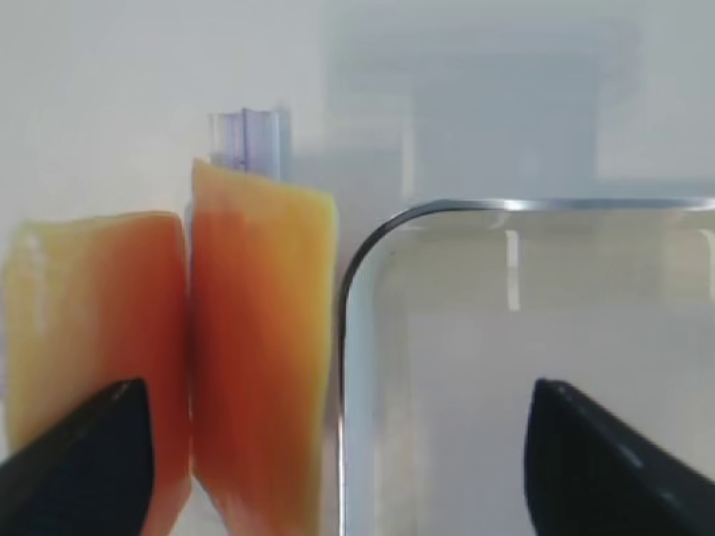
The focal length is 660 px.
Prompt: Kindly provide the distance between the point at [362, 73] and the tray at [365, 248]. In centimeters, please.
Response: 4.9 cm.

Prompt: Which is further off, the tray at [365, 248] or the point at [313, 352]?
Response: The tray at [365, 248].

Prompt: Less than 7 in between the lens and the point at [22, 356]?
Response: Yes.

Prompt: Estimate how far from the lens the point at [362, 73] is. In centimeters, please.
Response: 18.4 cm.

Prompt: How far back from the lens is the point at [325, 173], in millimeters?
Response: 189 mm.

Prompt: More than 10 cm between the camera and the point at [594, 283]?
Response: Yes.

